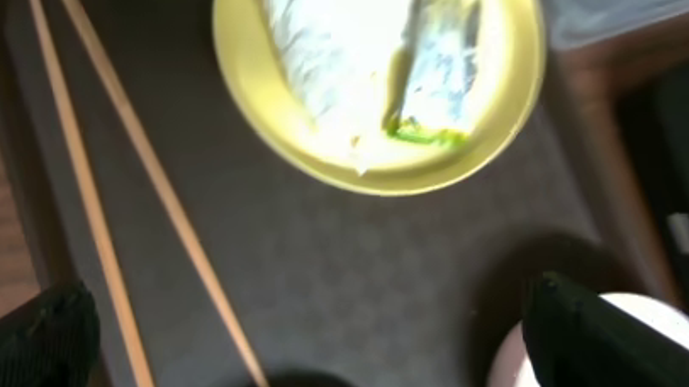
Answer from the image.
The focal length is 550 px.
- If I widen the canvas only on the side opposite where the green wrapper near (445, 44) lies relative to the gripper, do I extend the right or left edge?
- left
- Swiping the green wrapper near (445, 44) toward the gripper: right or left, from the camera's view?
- left
